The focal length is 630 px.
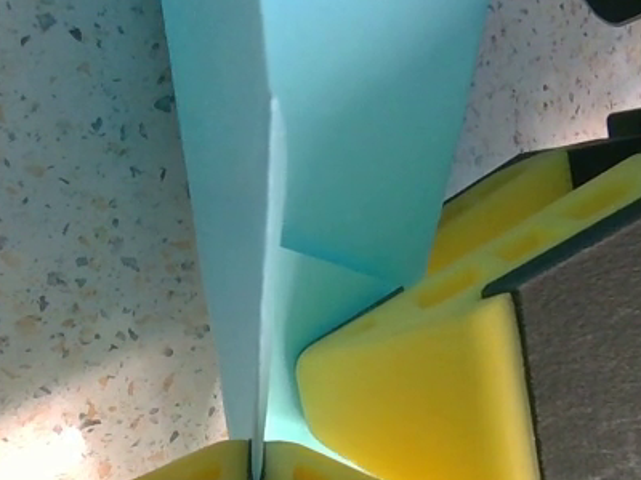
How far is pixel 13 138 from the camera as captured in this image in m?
0.105

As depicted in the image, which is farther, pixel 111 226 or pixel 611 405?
pixel 111 226

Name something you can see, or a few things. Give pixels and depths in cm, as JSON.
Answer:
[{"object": "paper plane", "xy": [345, 56], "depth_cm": 9.4}]

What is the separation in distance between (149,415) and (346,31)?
0.281 ft

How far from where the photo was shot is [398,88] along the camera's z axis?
0.099 metres

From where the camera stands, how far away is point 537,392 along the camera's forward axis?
78mm

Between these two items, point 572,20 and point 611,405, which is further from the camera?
point 572,20

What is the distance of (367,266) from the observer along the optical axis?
108mm

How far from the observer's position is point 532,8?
194 millimetres

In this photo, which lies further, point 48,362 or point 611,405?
point 48,362

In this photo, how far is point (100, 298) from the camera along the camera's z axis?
0.118 meters

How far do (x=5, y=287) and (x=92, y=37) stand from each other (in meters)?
0.049

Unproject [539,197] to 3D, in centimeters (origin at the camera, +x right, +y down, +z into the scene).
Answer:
(4.1, -0.8, 12.4)

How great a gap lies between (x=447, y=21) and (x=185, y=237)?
0.214 feet

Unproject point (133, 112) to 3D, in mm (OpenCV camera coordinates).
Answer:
(-36, -25, 119)

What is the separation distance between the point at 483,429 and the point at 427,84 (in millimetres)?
52

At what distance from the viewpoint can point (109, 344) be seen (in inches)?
4.74

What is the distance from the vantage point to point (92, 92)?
0.371ft
